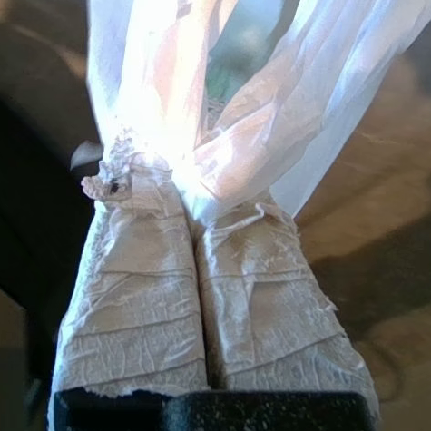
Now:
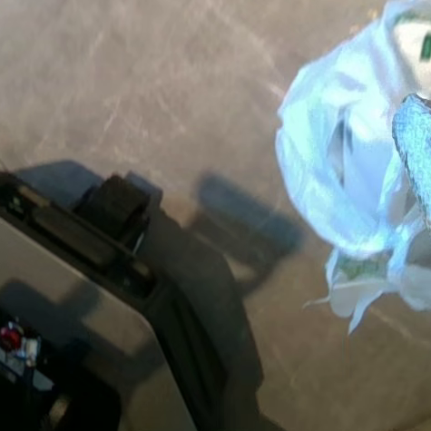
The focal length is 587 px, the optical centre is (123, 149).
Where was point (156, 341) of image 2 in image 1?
out of view
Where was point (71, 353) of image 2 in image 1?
out of view
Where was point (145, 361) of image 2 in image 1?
out of view
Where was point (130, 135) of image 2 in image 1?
out of view
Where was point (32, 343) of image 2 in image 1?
out of view
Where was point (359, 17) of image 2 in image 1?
out of view
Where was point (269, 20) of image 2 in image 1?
out of view
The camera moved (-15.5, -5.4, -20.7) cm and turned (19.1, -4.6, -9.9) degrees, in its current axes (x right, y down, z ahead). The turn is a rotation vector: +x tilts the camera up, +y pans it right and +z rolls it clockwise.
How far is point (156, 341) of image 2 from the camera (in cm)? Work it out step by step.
Same point in image 1: out of view, so can't triangulate
Estimated depth ≈ 56.1 cm
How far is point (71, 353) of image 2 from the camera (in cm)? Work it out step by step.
Same point in image 1: out of view, so can't triangulate
Estimated depth ≈ 60.3 cm
